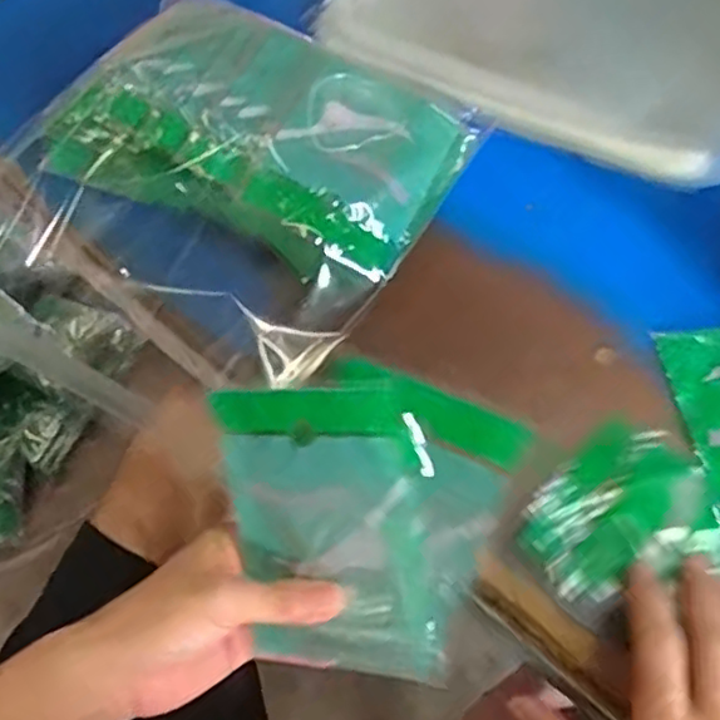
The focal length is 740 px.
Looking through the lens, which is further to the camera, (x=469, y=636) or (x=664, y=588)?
(x=469, y=636)

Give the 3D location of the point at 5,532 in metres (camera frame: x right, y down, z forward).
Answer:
(-0.547, 0.266, 1.143)

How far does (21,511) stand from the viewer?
115.5 centimetres

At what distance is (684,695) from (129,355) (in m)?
1.116

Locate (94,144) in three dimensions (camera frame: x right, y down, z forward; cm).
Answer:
(-17.3, -14.0, 48.2)

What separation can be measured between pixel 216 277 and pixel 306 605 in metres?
0.217

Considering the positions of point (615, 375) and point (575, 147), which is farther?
point (575, 147)

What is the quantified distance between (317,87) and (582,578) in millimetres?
339

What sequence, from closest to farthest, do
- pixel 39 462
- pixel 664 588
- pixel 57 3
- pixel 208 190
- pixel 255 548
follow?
pixel 664 588 → pixel 255 548 → pixel 208 190 → pixel 57 3 → pixel 39 462

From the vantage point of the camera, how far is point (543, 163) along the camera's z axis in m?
0.528

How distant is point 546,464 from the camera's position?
42.9cm

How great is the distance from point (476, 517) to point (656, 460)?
0.126m

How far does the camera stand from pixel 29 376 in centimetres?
119.6

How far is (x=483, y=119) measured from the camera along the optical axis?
0.530m

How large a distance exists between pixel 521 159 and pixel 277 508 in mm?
300

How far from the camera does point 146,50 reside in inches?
19.97

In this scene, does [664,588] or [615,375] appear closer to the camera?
[664,588]

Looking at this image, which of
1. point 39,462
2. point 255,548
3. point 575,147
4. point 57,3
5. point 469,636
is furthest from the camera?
point 39,462

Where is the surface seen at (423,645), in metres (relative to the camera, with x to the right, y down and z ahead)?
(0.032, 0.144, 0.375)

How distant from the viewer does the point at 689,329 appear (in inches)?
18.37

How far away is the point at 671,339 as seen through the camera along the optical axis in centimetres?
46.2

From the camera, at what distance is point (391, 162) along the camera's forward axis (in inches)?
19.08

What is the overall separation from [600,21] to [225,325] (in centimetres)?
56.2
